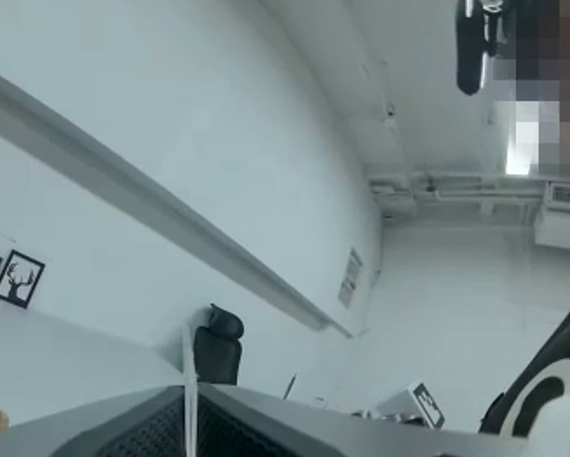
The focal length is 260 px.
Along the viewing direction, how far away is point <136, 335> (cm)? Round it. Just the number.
101
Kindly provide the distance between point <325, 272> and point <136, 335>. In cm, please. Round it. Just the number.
153
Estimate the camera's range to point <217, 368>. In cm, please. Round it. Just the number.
122
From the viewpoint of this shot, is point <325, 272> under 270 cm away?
yes
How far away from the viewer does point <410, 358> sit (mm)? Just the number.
2553
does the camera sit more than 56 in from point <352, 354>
yes
